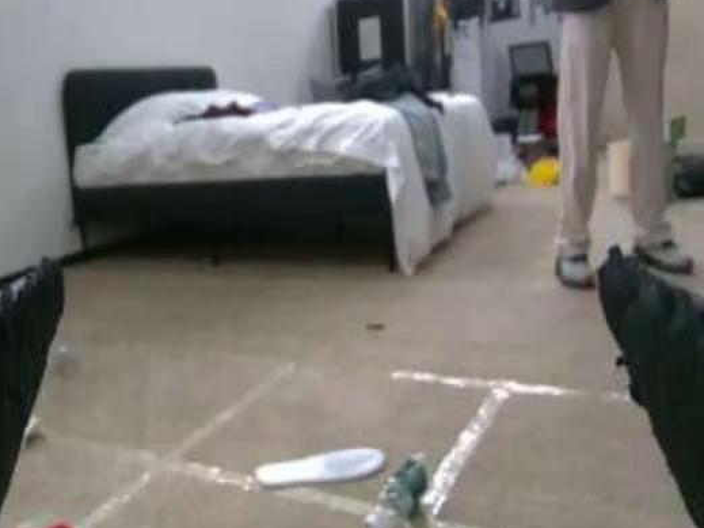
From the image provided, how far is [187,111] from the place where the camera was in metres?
3.722

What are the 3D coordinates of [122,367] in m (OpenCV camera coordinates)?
(-0.754, 0.253, 2.089)

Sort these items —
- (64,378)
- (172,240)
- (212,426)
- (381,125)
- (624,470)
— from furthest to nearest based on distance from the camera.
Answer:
(172,240) > (381,125) > (64,378) > (212,426) > (624,470)

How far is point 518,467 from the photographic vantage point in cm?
137.5

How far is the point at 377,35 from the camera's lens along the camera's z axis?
6.365 metres

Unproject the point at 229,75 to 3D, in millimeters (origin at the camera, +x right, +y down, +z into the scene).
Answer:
(-955, -1094, 5059)

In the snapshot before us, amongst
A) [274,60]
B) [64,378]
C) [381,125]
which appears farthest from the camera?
[274,60]

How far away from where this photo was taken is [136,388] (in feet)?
6.270

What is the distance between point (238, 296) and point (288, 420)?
3.779 ft

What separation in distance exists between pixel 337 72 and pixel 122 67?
9.590 feet

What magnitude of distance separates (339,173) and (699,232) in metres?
1.636

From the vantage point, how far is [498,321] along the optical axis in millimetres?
2208

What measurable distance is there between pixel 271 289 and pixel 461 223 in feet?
4.472

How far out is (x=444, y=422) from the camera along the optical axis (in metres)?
1.582

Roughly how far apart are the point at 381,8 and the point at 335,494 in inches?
214.89

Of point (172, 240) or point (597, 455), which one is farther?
point (172, 240)

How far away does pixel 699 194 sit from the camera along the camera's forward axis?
12.964ft

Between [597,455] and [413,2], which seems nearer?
[597,455]

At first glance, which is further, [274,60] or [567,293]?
[274,60]

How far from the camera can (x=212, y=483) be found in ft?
4.539

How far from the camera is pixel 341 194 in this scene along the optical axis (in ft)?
9.846

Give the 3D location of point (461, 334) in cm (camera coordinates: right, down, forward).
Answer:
(33.8, 16.7, 212.5)

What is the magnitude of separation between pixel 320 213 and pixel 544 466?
6.073 feet
